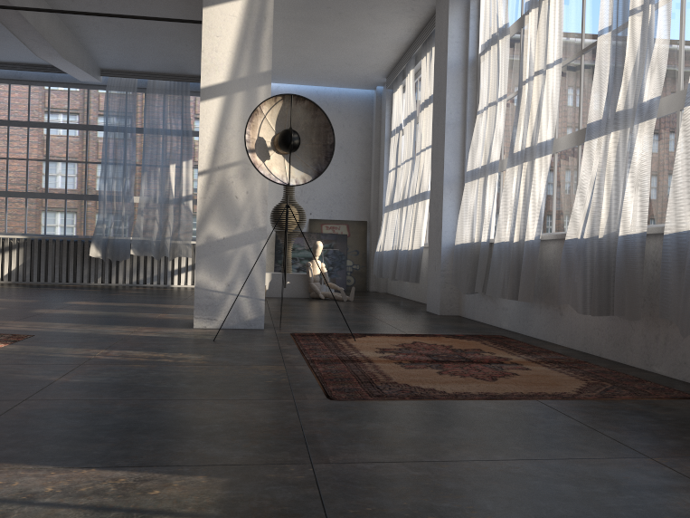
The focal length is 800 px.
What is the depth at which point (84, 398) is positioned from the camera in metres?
3.48

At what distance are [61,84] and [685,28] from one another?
42.9ft

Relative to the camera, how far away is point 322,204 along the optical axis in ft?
52.2

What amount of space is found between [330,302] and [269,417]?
8.07 meters

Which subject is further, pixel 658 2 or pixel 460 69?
pixel 460 69

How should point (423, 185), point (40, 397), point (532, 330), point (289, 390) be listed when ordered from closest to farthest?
point (40, 397) < point (289, 390) < point (532, 330) < point (423, 185)

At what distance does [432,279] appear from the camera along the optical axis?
9.63 m

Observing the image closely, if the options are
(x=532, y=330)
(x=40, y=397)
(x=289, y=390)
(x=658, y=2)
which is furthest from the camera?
(x=532, y=330)

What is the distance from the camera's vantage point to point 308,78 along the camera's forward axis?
15090mm

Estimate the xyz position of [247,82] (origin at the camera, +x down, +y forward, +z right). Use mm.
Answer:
(-1494, 6897, -825)

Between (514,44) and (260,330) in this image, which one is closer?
(260,330)

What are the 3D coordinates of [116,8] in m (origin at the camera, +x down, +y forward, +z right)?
(-3.44, 11.33, -3.14)

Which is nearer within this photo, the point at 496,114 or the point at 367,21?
the point at 496,114

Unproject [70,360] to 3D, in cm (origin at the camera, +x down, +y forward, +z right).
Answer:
(57, 464, -154)

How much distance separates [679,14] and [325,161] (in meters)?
2.91

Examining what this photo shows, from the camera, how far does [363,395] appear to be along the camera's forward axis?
12.0 feet

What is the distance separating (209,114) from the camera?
6863 mm

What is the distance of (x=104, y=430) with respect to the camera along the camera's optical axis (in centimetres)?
285

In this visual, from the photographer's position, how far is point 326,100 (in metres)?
15.9

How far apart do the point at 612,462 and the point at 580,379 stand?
180 cm

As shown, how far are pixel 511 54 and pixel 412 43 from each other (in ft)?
15.1

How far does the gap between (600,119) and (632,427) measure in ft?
9.50

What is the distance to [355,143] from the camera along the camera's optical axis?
629 inches
